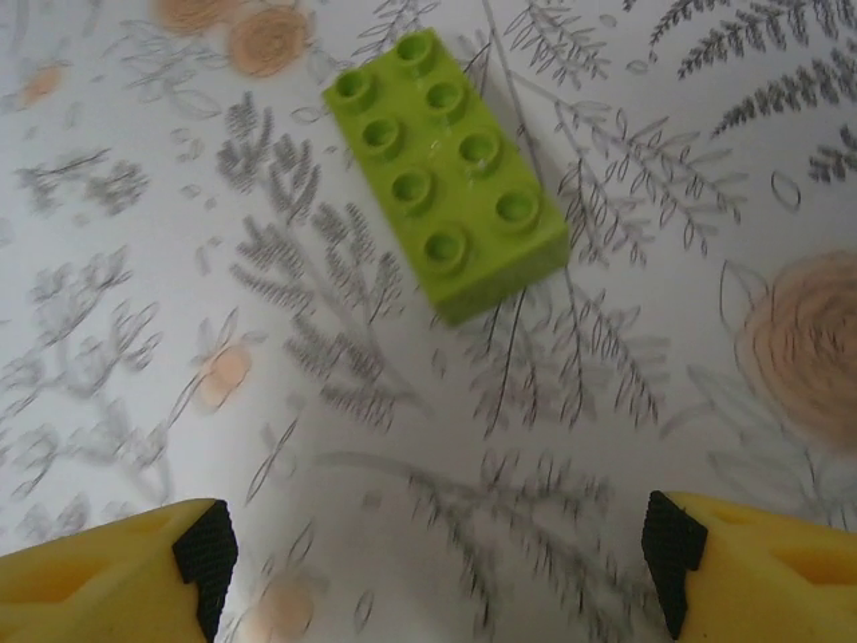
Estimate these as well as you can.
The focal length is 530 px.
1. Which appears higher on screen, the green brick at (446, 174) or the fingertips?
The green brick at (446, 174)
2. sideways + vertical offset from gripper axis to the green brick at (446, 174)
0.1 in to the right, then 2.1 in up
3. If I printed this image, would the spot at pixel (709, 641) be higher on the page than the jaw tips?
No
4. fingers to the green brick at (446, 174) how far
About 2.7 in
